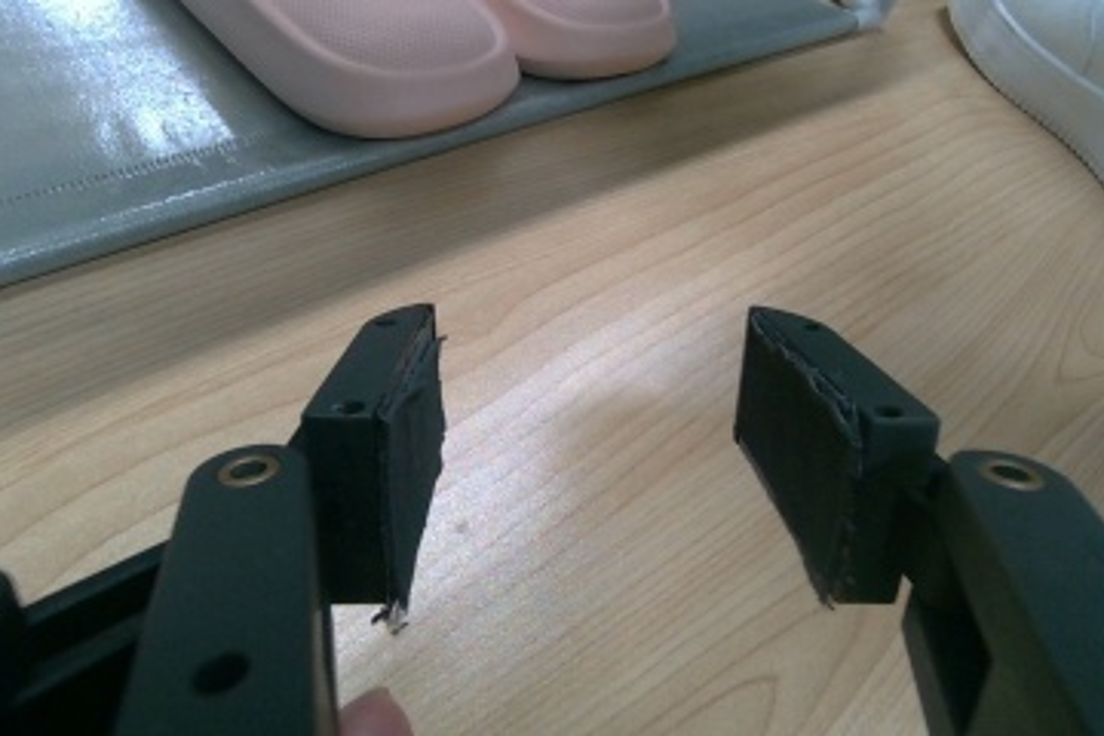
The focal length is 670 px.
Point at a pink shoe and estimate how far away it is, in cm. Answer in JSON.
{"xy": [387, 69], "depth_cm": 21.3}
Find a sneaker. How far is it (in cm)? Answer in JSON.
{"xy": [1077, 56], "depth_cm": 34.3}
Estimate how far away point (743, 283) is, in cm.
24.4
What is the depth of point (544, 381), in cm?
20.0
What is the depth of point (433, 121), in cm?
22.4
